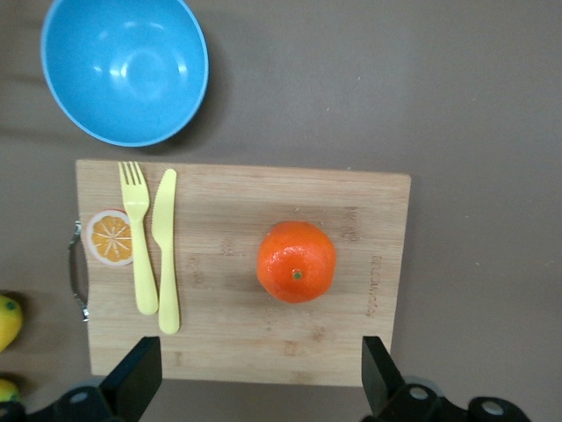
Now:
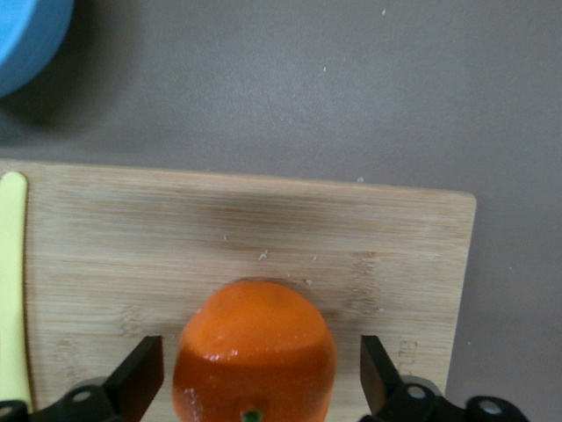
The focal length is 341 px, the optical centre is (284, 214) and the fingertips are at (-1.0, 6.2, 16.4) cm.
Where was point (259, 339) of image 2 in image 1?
[300, 242]
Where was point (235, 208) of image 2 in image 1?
[282, 185]
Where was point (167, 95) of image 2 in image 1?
[244, 125]
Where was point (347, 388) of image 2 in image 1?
[344, 283]
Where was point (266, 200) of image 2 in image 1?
[298, 180]
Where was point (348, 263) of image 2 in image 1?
[342, 213]
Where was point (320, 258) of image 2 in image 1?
[327, 210]
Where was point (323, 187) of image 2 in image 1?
[328, 172]
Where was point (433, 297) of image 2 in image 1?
[389, 231]
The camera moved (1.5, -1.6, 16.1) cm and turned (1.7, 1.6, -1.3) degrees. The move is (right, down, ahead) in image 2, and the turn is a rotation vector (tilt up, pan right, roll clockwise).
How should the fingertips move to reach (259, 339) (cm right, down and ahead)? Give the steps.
In image 1: (300, 242)
Lens distortion: small
With the camera's turn undone = (300, 242) rotated by (-1.7, -1.6, 1.3) degrees = (290, 252)
Parallax in y = 252 - 339 = -87 px
Pixels from centre = 252 - 214 = 38 px
Depth = (focal length * move down - pixels from centre * move ahead) / parallax = (341 * (-1.6) - 38 * 16.1) / (-87) = (-545.6 - 611.8) / (-87) = -1157.4 / (-87) = 13.3 cm
Right of the camera = (x - centre x) * depth / focal length = (259 - 284) * 13.3 / 341 = -1.0 cm
Down from the camera = (y - centre y) * depth / focal length = (339 - 214) * 13.3 / 341 = 4.9 cm
From the fingertips = (right, down, depth) - fingertips = (-1.0, 4.9, 13.3) - (-1.0, 6.2, 16.4) = (0.0, -1.3, -3.1) cm
Between the fingers? maybe
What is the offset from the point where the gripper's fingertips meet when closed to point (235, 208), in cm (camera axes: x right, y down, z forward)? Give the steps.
In image 1: (282, 185)
Lens distortion: small
With the camera's turn undone = (282, 185) rotated by (-1.7, -1.6, 1.3) degrees = (273, 195)
Parallax in x = 273 - 235 = 38 px
Pixels from centre = 273 - 284 = -11 px
Depth = (focal length * move right - pixels from centre * move ahead) / parallax = (341 * 1.5 - (-11) * 16.1) / 38 = (511.5 - (-177.1)) / 38 = 688.6 / 38 = 18.1 cm
Right of the camera = (x - centre x) * depth / focal length = (235 - 284) * 18.1 / 341 = -2.6 cm
Down from the camera = (y - centre y) * depth / focal length = (208 - 214) * 18.1 / 341 = -0.3 cm
From the fingertips = (right, down, depth) - fingertips = (-2.6, -0.3, 18.1) - (-1.0, 6.2, 16.4) = (-1.6, -6.5, 1.7) cm
Between the fingers? no
